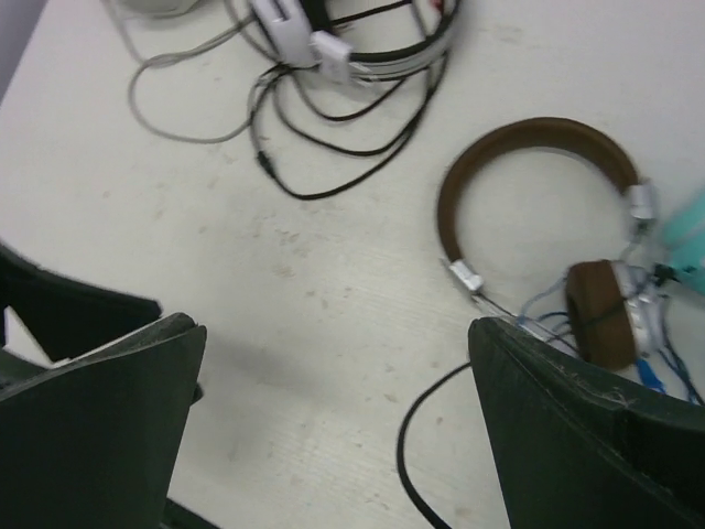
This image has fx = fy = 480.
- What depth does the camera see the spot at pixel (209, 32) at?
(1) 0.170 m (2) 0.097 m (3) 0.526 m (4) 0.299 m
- (3) 0.526 m
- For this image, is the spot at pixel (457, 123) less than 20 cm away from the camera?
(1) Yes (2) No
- (2) No
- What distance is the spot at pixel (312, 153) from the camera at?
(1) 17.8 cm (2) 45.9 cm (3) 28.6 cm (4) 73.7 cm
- (2) 45.9 cm
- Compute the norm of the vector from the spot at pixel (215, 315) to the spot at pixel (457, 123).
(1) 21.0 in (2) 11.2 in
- (2) 11.2 in
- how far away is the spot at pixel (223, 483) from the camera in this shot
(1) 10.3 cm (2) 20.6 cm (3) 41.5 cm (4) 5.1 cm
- (3) 41.5 cm
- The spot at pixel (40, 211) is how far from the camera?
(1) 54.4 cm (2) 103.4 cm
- (1) 54.4 cm
